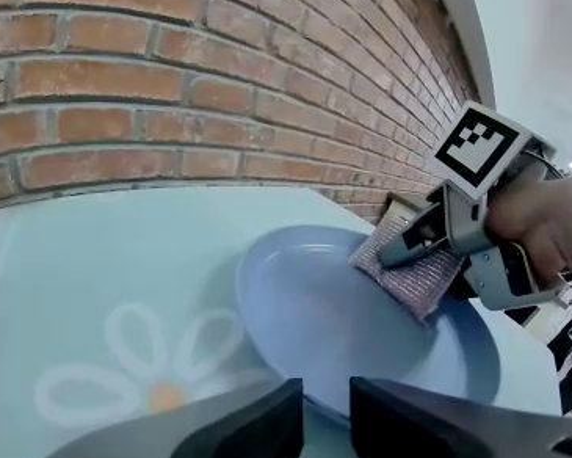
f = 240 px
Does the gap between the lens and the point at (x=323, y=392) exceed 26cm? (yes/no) No.
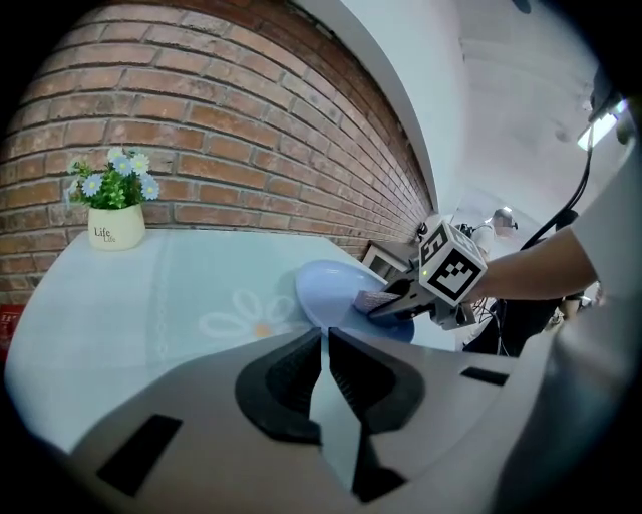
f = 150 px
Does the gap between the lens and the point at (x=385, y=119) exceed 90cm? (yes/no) No.
